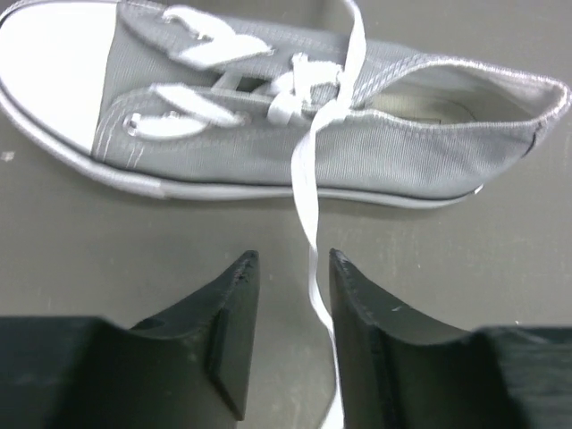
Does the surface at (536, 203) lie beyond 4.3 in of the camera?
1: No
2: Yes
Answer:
2: Yes
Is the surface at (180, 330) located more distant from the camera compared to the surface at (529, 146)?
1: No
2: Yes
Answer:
1: No
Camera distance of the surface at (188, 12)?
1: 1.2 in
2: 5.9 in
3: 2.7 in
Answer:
2: 5.9 in
